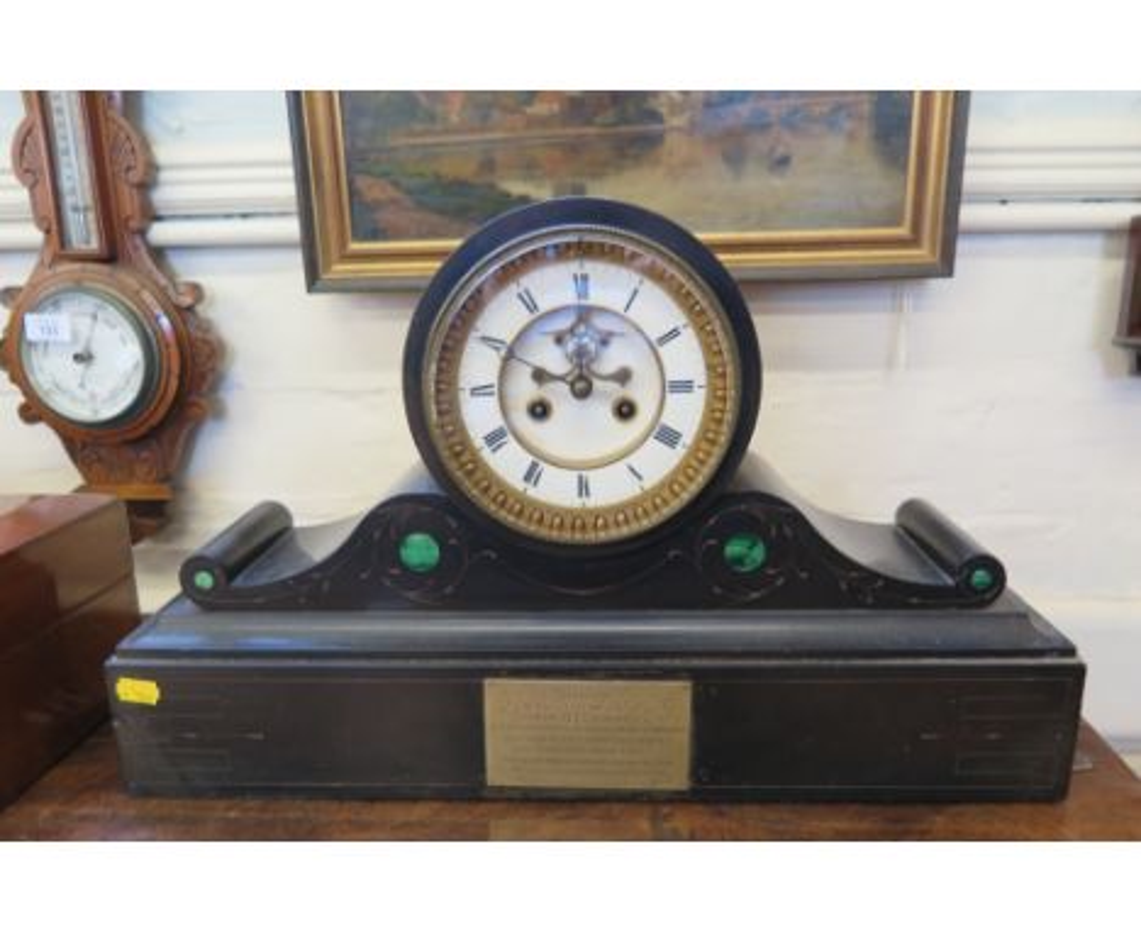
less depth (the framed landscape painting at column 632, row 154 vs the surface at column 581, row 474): The surface at column 581, row 474
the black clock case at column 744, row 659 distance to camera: 543 mm
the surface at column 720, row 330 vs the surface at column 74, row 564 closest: The surface at column 720, row 330
